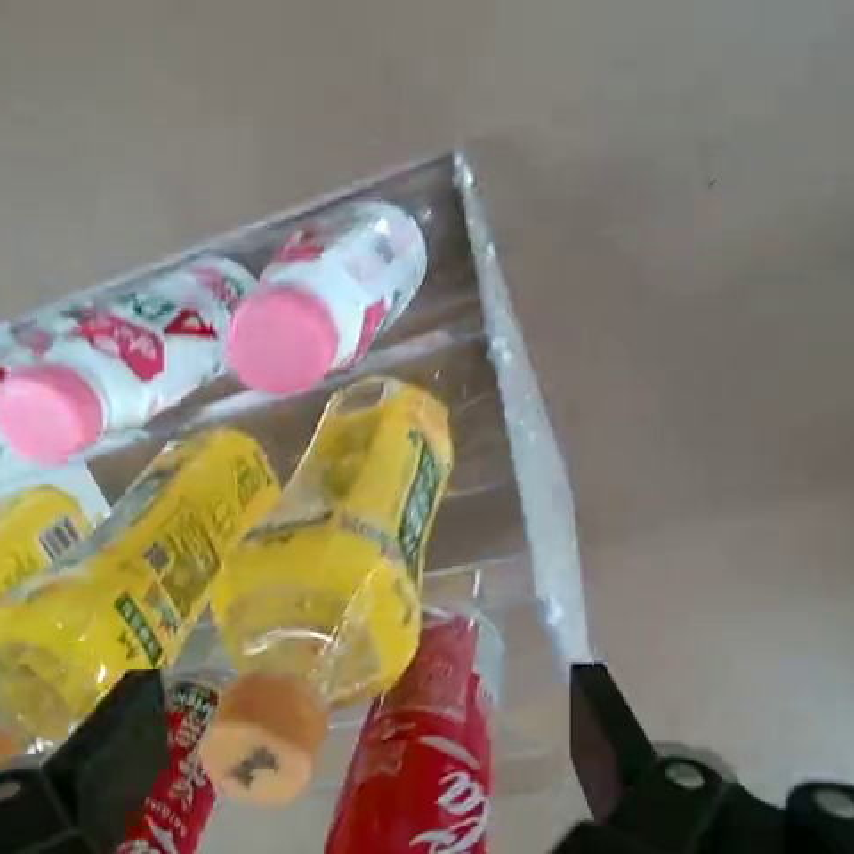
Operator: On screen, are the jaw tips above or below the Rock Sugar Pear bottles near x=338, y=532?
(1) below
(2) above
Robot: 1
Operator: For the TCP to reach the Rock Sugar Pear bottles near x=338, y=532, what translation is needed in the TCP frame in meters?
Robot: Left 0.014 metres; up 0.015 metres; forward 0.062 metres
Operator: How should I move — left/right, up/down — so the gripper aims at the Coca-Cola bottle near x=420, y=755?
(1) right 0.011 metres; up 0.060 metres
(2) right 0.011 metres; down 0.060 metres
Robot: 2
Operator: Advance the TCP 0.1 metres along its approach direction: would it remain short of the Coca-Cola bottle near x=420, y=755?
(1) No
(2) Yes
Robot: 1
